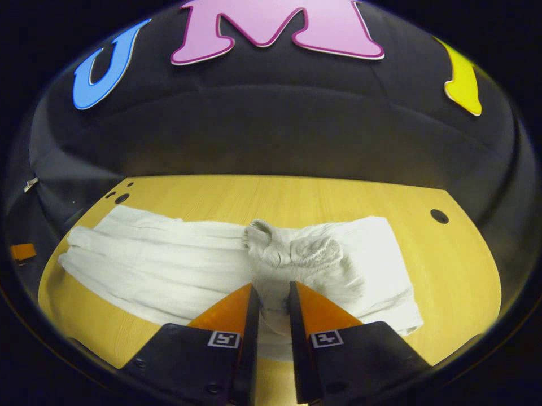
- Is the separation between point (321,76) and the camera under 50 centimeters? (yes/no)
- Yes.
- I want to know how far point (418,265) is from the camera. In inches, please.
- I'd estimate 7.9 inches.
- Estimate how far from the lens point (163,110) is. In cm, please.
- Its depth is about 31.3 centimeters.
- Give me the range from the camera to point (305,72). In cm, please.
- 23.0 centimeters.
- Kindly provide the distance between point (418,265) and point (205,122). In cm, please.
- The distance is about 51.0 centimeters.
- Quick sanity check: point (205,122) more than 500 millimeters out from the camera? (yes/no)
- No.
